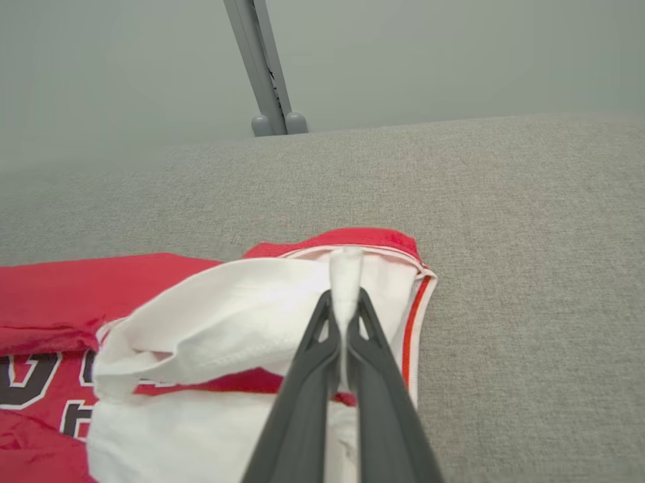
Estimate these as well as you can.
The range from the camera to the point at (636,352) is 14.5 centimeters.
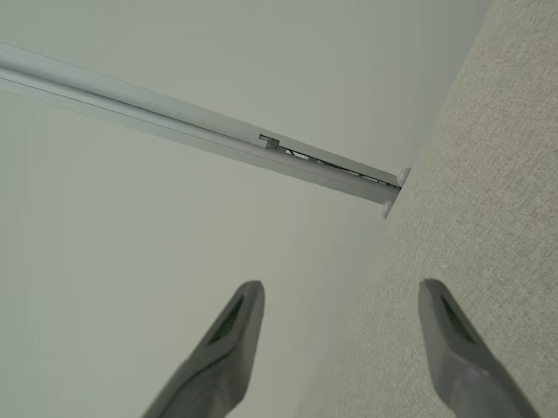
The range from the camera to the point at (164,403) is 6.8 centimeters.
